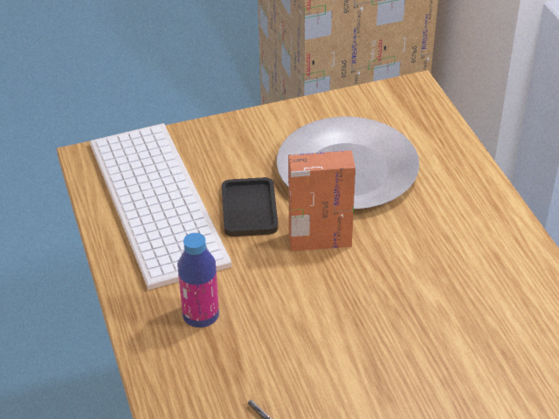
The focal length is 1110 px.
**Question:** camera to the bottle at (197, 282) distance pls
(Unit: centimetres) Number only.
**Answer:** 151

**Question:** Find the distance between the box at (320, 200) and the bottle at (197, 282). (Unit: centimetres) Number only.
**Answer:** 23

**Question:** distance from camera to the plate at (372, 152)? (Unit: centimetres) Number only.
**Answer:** 185

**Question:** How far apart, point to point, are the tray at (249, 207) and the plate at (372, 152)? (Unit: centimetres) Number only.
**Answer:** 24

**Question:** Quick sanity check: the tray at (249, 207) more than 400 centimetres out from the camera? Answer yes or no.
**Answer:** No

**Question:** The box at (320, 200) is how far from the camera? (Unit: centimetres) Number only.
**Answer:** 162

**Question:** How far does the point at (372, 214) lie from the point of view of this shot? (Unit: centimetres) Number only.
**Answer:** 175

